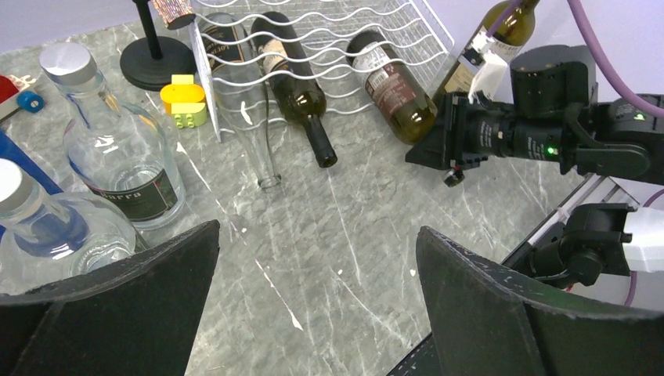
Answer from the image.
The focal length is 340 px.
If the photo is trimmed a little at a time from the bottom, which of the silver cap at 67,63 or the dark label at 146,201 gets cut off first?
A. the dark label
B. the silver cap

A

In a left-right flipped copy of this image, is the gripper to the left or right of the silver cap at 67,63?
A. left
B. right

A

Gripper's leading side when heading for the dark label at 146,201, camera view: right or left?
A. left
B. right

A

After a vertical cut through the gripper's center, which piece, left or right, should I keep to get rid of the bottle at 116,145?
A. right
B. left

A

